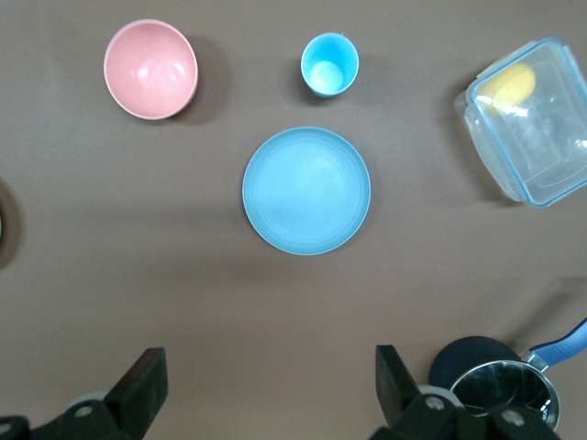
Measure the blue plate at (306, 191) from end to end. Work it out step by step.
Actual size ≈ 20.3 cm
Edge pixels: (306, 126), (306, 255)
Size in pixels = 255 - 126 = 129 px
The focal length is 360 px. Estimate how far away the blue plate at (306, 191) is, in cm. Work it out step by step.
Depth = focal length * actual size / size in pixels = 360 * 20.3 / 129 = 56.7 cm
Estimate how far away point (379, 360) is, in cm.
14.0
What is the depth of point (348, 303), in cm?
59.7
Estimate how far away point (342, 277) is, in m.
0.591
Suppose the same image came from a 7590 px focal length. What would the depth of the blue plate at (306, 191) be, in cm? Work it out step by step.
Depth = focal length * actual size / size in pixels = 7590 * 20.3 / 129 = 1194.4 cm
